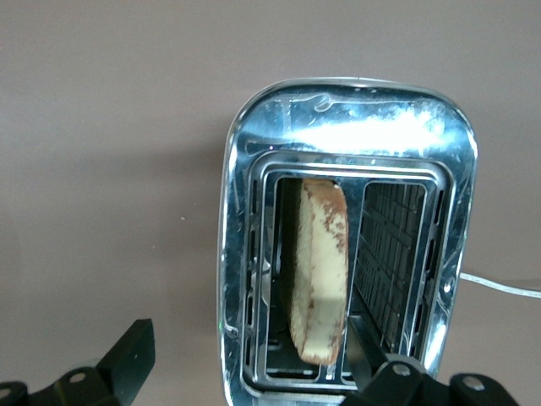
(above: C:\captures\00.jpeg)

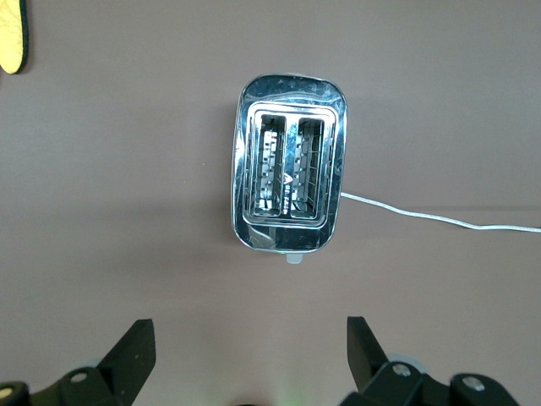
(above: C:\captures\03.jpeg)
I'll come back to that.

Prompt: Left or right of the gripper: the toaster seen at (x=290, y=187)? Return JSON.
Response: {"answer": "right"}

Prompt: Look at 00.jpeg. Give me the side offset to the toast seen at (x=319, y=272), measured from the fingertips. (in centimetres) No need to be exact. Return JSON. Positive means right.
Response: {"right_cm": 3}

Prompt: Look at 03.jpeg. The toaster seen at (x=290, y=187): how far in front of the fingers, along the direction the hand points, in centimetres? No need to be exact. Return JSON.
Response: {"answer_cm": 30}

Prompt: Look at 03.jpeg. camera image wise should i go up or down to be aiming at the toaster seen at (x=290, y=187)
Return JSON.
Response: {"answer": "up"}

